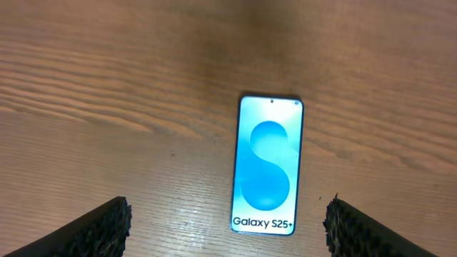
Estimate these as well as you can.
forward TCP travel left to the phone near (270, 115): 18 centimetres
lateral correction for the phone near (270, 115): Right
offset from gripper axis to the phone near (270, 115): Right by 5 centimetres, down by 3 centimetres
